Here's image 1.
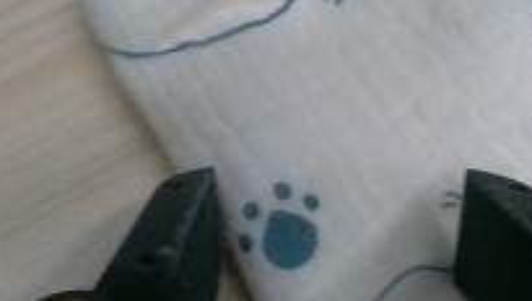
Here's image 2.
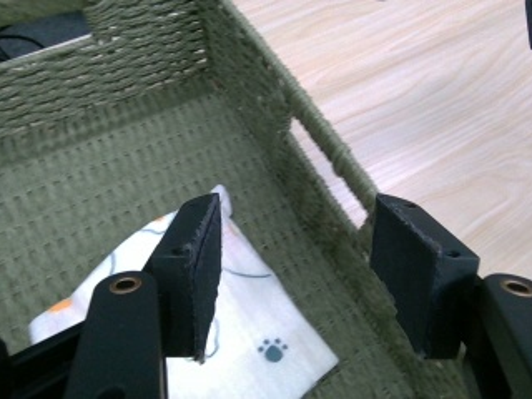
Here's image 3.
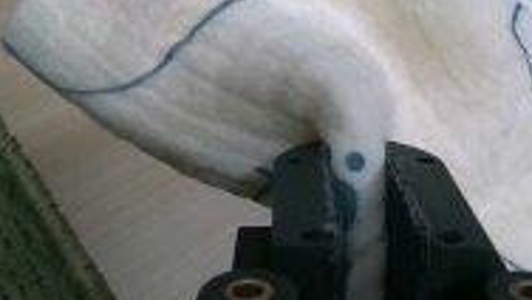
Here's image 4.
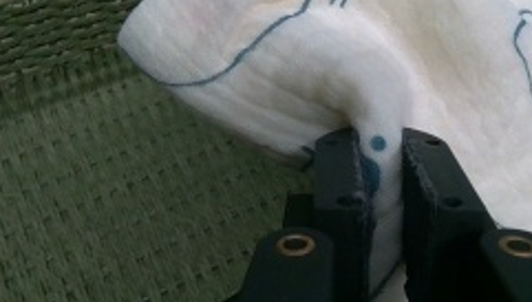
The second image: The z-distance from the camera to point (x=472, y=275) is 7.2cm.
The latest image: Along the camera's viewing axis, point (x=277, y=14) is 9.3cm out.
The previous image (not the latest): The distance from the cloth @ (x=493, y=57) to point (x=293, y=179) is 5.1cm.
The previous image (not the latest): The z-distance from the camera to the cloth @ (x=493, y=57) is 11.2cm.
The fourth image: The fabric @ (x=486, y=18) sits 10.1cm from the camera.
